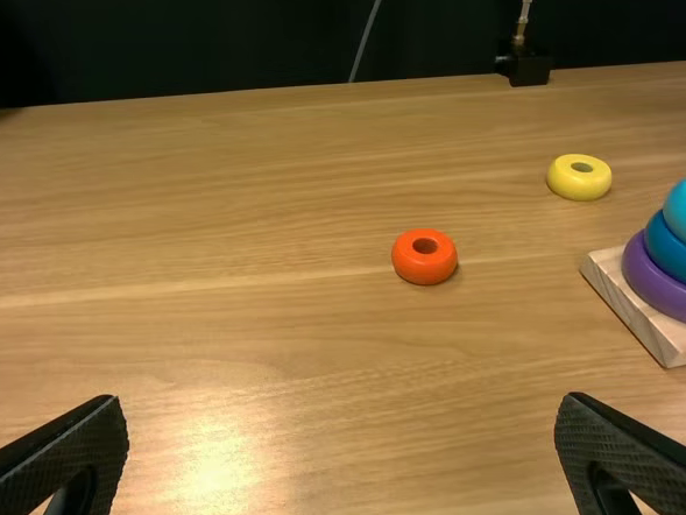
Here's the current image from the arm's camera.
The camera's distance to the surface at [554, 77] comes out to 58 centimeters.
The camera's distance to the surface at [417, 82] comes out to 58 centimeters.
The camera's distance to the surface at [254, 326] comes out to 28 centimeters.
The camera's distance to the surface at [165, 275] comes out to 32 centimeters.
